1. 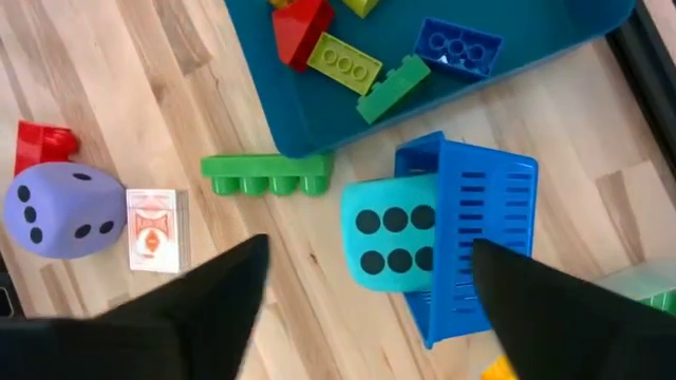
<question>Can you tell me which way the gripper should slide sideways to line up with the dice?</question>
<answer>left</answer>
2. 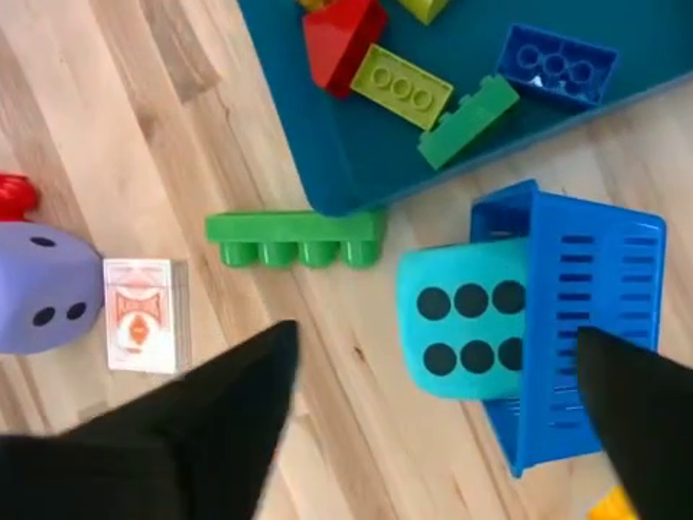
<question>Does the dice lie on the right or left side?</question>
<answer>left</answer>
